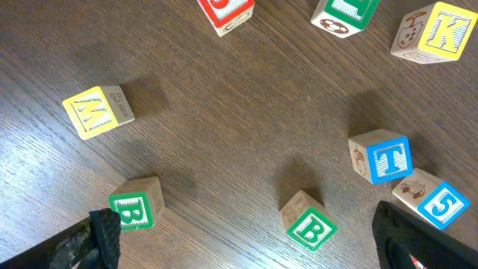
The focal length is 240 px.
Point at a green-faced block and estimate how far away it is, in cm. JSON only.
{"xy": [309, 226], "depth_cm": 18.6}
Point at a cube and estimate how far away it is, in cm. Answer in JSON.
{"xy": [98, 109], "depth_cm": 16.7}
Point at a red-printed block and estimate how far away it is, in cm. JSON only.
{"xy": [228, 12], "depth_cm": 15.5}
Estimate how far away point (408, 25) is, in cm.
17.2
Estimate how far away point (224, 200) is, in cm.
21.4
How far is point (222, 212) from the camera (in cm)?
21.7
